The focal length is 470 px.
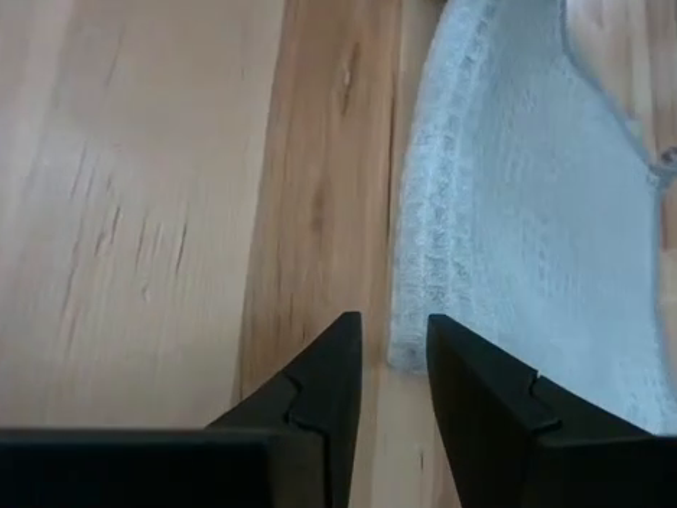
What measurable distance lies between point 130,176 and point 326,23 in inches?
2.69

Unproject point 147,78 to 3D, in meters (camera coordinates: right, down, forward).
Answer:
(-0.038, -0.035, 0.095)

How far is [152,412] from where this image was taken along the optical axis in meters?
0.087

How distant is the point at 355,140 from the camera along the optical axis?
0.125 meters

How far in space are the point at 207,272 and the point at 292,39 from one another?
0.062 metres

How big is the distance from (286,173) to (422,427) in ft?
0.255

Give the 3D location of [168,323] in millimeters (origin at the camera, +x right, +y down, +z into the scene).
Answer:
(-33, 13, 91)

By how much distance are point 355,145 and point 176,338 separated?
67 millimetres

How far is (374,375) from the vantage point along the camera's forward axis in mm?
119

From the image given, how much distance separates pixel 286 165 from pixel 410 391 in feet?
0.223

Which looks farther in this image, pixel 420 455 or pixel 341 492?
pixel 420 455

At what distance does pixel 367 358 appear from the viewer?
0.118 metres

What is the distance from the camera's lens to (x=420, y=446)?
0.127 meters

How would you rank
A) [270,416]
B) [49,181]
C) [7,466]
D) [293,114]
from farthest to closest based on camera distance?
[293,114]
[49,181]
[270,416]
[7,466]

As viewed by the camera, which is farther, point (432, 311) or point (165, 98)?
point (432, 311)

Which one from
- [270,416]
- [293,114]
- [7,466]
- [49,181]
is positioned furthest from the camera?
[293,114]

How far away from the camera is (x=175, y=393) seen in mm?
90

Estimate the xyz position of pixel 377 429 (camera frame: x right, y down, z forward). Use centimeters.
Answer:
(1.0, 4.4, 11.7)

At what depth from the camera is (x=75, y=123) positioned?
86 mm

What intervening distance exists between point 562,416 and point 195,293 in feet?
0.226

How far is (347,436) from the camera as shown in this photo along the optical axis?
0.073 metres

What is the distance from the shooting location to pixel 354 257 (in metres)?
0.120

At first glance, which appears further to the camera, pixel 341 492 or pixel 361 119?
pixel 361 119
